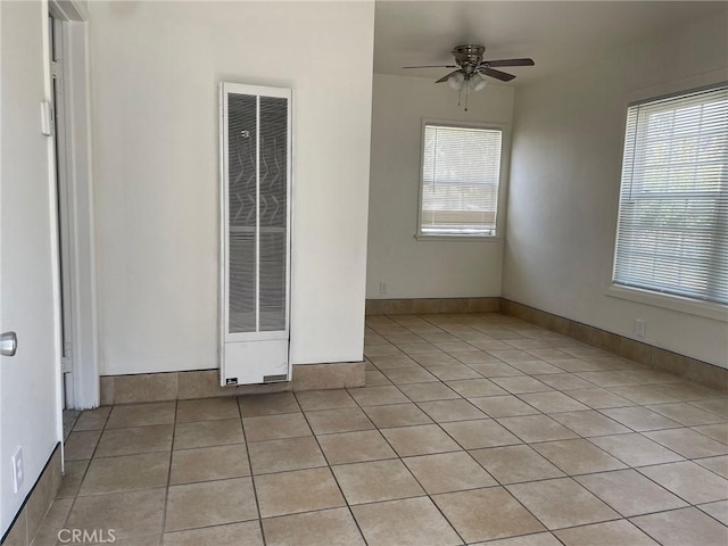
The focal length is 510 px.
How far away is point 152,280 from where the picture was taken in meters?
3.04

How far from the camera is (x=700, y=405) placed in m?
3.35

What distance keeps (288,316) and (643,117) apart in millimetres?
3424

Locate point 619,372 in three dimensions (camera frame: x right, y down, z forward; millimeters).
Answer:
(2002, 780, 4012)

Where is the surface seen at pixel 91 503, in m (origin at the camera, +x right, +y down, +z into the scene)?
(-1.09, 0.92, 2.05)

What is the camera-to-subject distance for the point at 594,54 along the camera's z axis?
459 cm

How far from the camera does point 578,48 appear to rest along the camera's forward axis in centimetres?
445

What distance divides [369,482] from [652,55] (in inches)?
159

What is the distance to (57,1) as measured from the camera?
7.96 feet

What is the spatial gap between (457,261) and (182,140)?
3.81m

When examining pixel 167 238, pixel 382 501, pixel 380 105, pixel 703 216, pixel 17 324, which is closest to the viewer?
pixel 17 324

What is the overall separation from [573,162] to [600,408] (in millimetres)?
2750

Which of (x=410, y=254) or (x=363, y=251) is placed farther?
(x=410, y=254)

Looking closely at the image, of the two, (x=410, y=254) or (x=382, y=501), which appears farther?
(x=410, y=254)

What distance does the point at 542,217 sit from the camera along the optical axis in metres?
5.54

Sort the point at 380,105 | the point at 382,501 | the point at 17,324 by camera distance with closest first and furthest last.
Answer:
1. the point at 17,324
2. the point at 382,501
3. the point at 380,105

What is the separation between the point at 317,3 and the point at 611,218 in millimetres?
3128

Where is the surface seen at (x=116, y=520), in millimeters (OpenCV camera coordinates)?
(-941, 941, 1946)

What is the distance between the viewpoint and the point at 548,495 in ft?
7.29

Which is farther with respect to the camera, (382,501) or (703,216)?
(703,216)

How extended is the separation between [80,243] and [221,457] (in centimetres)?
142

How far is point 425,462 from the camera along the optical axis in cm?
248

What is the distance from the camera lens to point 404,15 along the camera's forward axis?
3.78m
